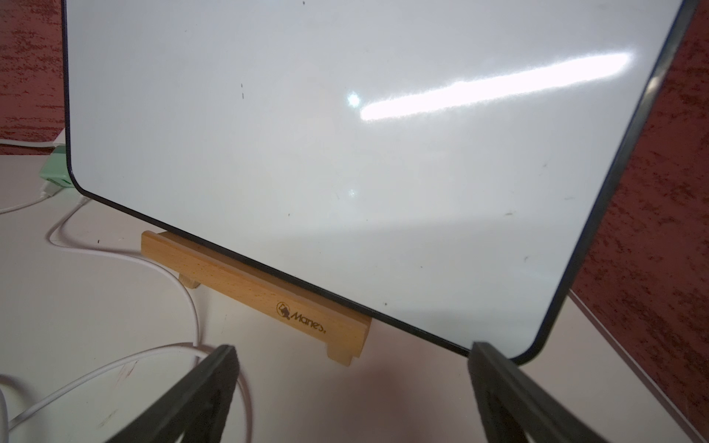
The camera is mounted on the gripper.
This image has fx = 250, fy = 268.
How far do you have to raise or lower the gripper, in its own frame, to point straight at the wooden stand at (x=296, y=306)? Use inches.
Down by 1.4 inches
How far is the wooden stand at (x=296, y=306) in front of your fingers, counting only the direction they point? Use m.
Approx. 0.060 metres
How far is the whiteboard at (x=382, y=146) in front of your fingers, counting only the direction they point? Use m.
Approx. 0.092 metres
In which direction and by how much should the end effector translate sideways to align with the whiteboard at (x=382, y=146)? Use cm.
Right by 1.9 centimetres
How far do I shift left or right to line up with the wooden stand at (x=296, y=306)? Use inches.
Left by 1.4 inches
